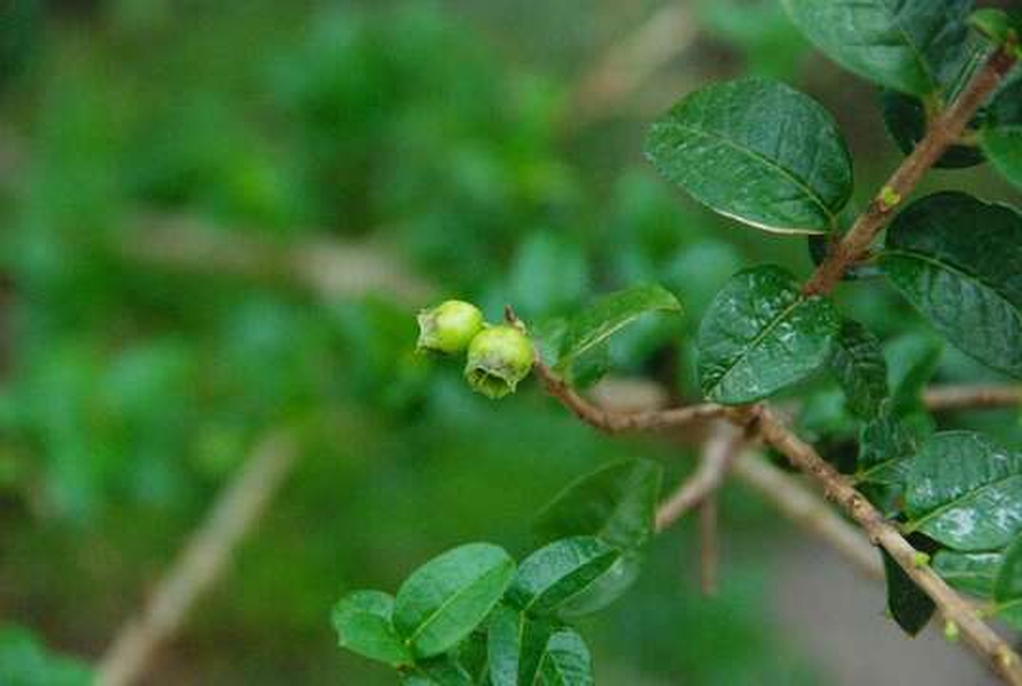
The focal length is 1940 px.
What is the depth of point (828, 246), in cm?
23.9
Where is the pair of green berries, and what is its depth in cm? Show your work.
Position in the image: (479, 343)
Endpoints: (422, 311), (525, 376)
Apparent span = √((525 − 422)² + (376 − 311)²) = 122 px
Physical span ≈ 1.4 cm
Depth = focal length × physical span / apparent span = 1940 × 1.4 / 122 = 22.3 cm
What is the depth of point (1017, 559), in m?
0.217
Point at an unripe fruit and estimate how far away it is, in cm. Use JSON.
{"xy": [498, 361], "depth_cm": 22.0}
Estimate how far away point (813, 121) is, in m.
0.234
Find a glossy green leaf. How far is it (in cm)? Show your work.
Position in the image: (756, 155)
Endpoints: (658, 121), (851, 189)
Apparent span = √((851 − 658)² + (189 − 121)²) = 205 px
Physical span ≈ 2.5 cm
Depth = focal length × physical span / apparent span = 1940 × 2.5 / 205 = 23.7 cm
